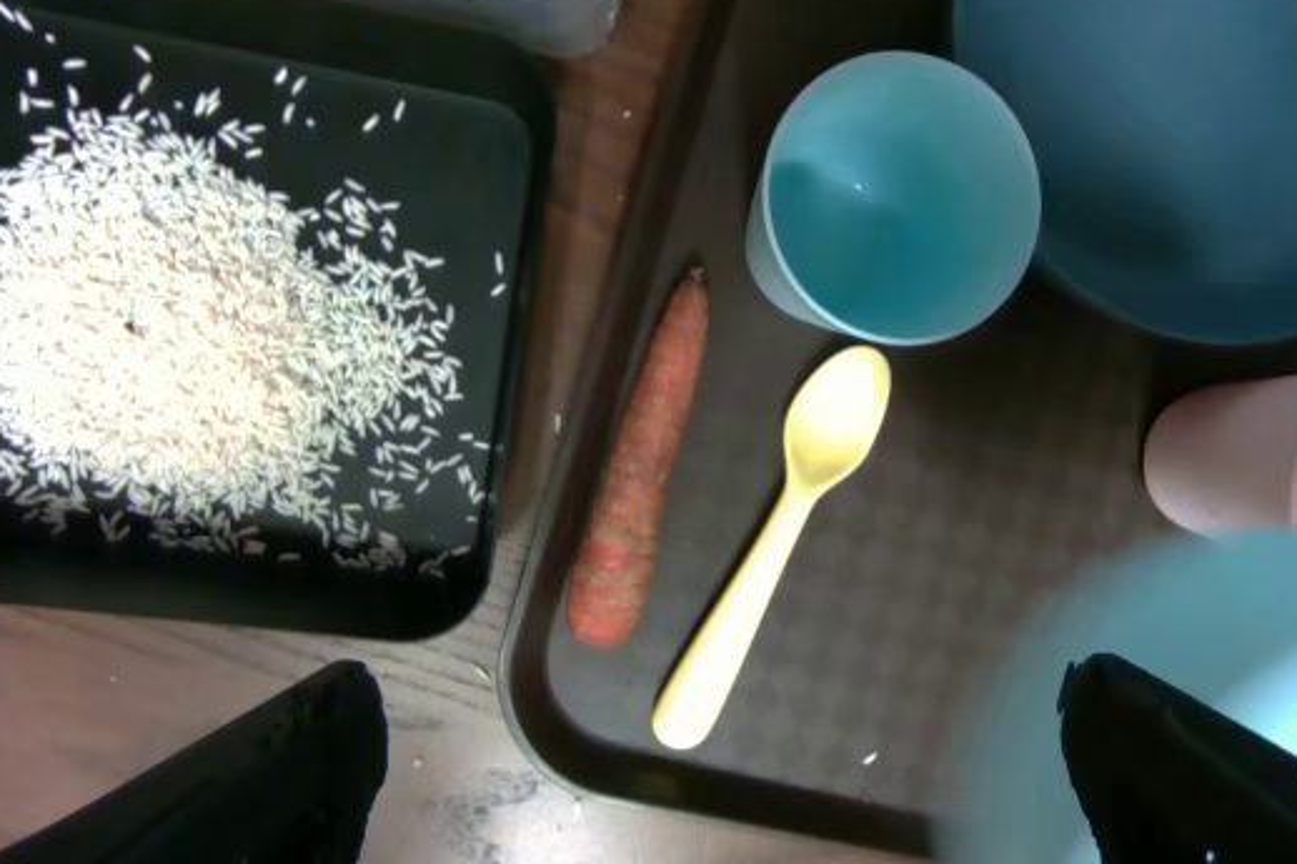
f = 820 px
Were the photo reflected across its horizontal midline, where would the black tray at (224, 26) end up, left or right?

left

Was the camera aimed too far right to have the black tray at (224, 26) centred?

yes

